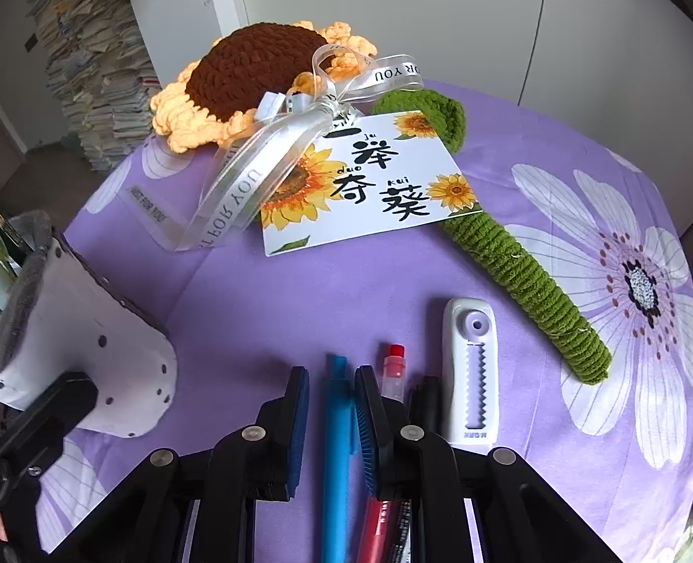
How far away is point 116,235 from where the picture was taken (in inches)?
7.13

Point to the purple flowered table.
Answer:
(359,275)

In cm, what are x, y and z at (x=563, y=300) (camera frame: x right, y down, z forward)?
(10.6, 0.8, 12.2)

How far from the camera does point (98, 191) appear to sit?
0.691 ft

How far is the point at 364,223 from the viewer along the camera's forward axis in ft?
0.463

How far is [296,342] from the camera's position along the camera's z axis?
0.455 feet

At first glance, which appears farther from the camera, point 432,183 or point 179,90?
point 179,90

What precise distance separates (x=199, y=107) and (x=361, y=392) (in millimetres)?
235

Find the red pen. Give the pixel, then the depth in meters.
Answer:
[384, 528], 0.091 meters

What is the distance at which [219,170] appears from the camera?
15.6 centimetres

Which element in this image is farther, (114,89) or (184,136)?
(114,89)

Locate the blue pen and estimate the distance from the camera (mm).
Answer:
(338, 453), 108 mm

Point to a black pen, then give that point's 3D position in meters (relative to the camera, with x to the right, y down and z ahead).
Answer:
(426, 394), at (0.033, 0.046, 0.117)

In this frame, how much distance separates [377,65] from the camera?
17.9 cm

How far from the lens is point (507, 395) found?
0.122 meters

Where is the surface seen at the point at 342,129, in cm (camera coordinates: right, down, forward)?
(-0.2, -9.2, 16.9)

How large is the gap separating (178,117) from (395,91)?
16.2 centimetres

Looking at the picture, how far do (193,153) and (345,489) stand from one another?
267 mm

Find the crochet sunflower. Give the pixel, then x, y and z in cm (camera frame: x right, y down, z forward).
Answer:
[260, 76], at (-6.0, -15.0, 17.9)

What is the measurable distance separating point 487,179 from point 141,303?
242 mm

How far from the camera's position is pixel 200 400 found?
12.4cm

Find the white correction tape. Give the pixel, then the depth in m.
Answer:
(471, 374), 0.115 m

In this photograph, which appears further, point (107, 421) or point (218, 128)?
point (218, 128)
